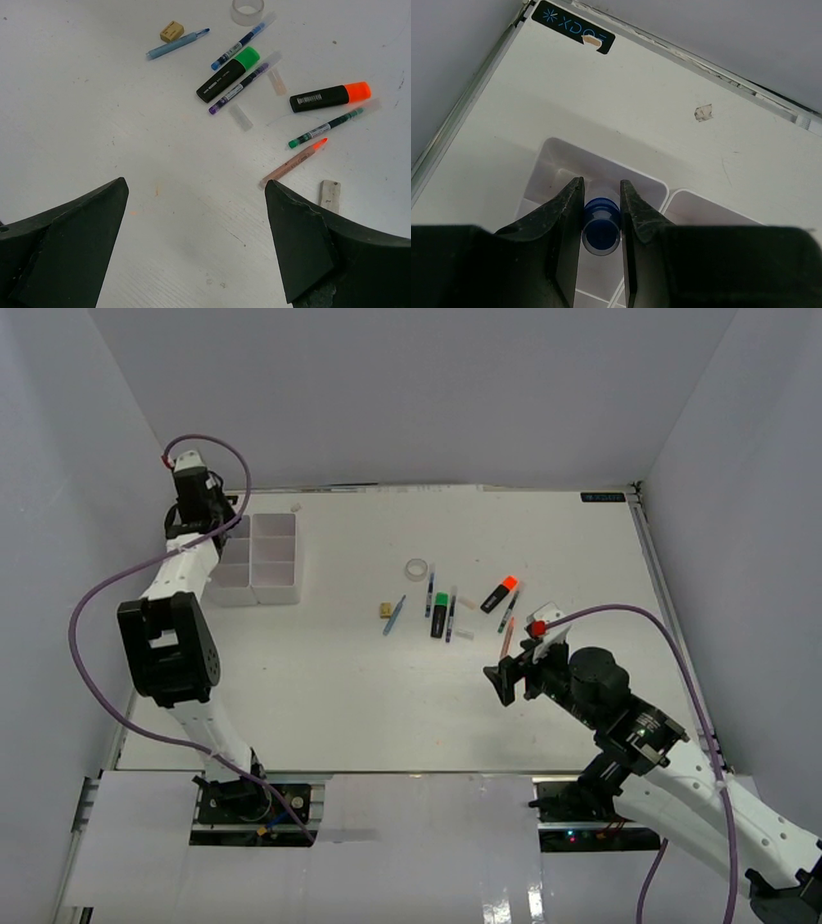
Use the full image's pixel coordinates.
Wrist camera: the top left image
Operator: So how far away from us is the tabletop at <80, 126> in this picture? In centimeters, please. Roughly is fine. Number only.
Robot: 35
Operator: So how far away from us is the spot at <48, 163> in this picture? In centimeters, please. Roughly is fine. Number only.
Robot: 33
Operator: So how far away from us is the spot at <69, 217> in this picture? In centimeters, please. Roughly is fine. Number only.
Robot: 9
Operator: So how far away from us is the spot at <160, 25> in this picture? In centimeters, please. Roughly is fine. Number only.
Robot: 41
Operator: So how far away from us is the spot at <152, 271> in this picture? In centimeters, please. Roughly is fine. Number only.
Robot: 29
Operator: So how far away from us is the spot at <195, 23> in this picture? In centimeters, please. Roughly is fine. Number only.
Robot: 41
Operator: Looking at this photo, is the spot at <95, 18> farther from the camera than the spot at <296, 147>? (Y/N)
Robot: Y.
